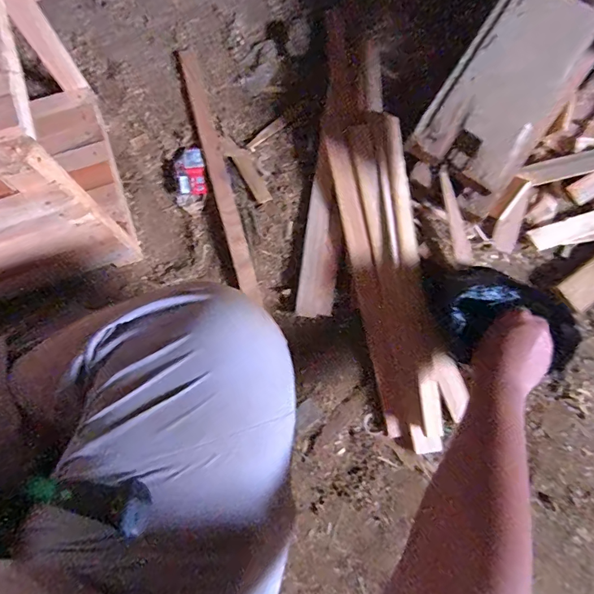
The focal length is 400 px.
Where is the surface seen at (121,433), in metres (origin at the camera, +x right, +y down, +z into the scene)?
(-0.151, 0.117, 0.351)

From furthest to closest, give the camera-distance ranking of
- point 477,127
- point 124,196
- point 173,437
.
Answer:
1. point 124,196
2. point 477,127
3. point 173,437

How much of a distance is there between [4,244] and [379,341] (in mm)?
494

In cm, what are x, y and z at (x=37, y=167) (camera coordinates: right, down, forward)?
(-23.9, -11.9, 36.7)

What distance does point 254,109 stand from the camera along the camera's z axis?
707 mm

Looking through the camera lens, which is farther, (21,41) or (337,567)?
(21,41)

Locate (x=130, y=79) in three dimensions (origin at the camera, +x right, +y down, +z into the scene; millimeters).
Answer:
(-299, -390, 711)

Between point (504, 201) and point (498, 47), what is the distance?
227 mm

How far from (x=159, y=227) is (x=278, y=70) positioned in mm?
355

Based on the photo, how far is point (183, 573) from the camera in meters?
0.360

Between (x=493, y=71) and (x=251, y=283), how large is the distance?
44.8 cm

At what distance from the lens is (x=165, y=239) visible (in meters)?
0.662

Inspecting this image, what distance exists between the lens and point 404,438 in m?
0.577

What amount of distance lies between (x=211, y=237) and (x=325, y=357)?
10.50 inches

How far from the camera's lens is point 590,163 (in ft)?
2.082

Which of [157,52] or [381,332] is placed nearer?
[381,332]

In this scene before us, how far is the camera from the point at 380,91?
70.4 cm

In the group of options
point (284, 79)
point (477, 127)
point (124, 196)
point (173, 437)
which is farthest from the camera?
point (284, 79)

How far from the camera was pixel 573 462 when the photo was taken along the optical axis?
0.591 metres

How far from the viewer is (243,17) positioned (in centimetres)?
73.4

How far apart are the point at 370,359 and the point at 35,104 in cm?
69.0

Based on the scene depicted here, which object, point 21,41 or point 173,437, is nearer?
point 173,437

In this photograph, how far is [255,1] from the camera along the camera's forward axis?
2.410 ft
